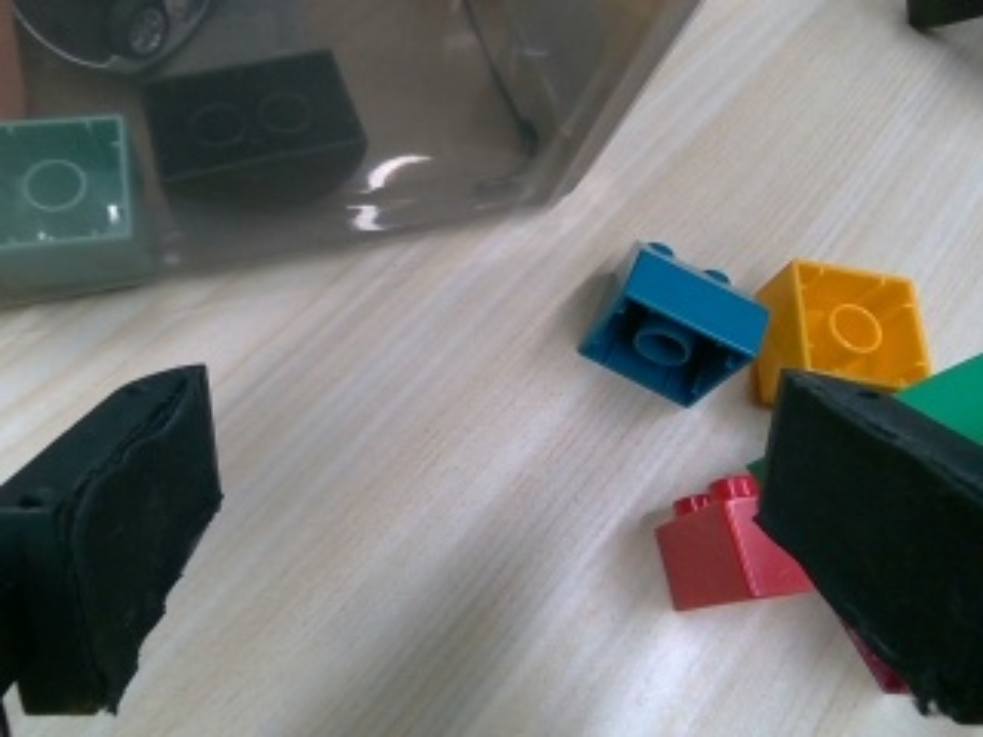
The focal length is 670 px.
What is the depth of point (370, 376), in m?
0.165
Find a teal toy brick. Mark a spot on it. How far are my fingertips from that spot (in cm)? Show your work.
Where the fingertips would meet: at (486, 412), depth ≈ 11.4 cm
Teal toy brick: at (56, 222), depth ≈ 14.4 cm
Forward = object depth - fingertip depth = 14.4 - 11.4 = 3.0 cm
Right of the fingertips ≈ -9.0 cm
Down from the fingertips ≈ -3.9 cm
Straight-line distance = √(forward² + right² + down²) = √(3.0² + (-9.0)² + (-3.9)²) = 10.3 cm
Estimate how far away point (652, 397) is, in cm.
17.1
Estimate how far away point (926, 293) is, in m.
0.195
